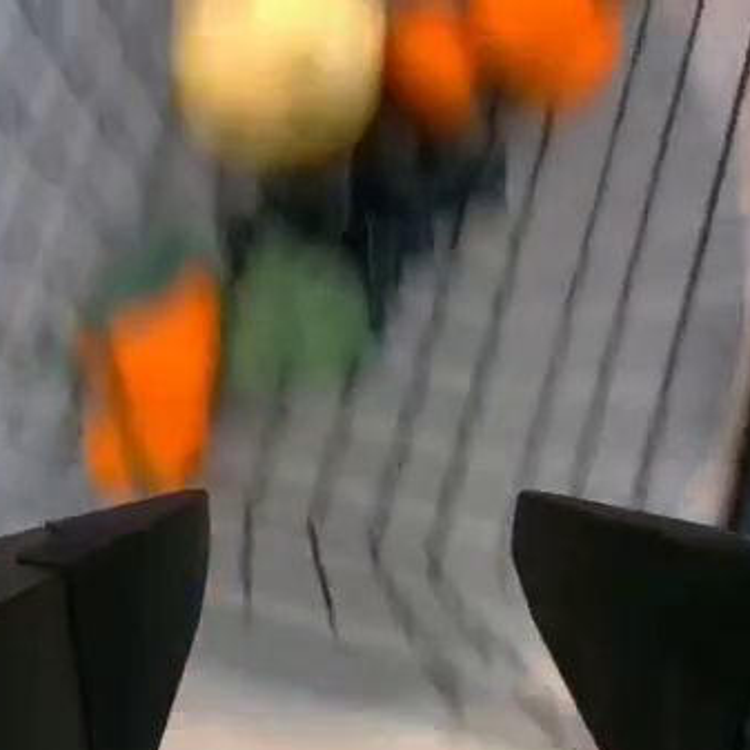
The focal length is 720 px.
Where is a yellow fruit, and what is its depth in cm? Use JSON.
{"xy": [279, 58], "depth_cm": 24.1}
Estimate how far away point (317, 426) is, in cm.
29.6
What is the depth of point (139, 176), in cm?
29.9
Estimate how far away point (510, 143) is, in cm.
31.7
